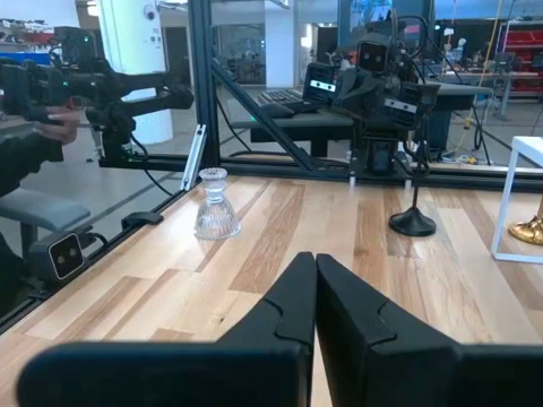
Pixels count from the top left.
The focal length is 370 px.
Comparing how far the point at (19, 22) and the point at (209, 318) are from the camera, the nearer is the point at (209, 318).
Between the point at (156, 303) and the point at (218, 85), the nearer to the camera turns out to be the point at (156, 303).
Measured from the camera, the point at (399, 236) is 20.6 inches away.
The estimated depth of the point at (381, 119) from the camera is 20.9 inches.
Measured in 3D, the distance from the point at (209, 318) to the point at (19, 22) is 152.1 inches.
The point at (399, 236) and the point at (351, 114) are 7.3 inches apart.
